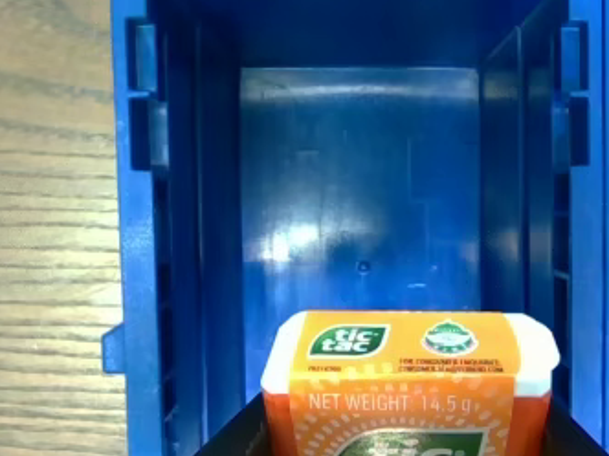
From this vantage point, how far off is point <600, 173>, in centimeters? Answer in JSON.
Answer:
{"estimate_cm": 11.4}
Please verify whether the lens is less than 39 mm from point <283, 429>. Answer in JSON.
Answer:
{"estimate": false}
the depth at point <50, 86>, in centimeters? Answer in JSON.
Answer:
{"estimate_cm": 21.1}
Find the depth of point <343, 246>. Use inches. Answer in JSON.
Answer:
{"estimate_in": 7.9}
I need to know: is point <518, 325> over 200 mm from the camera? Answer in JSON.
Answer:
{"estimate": false}
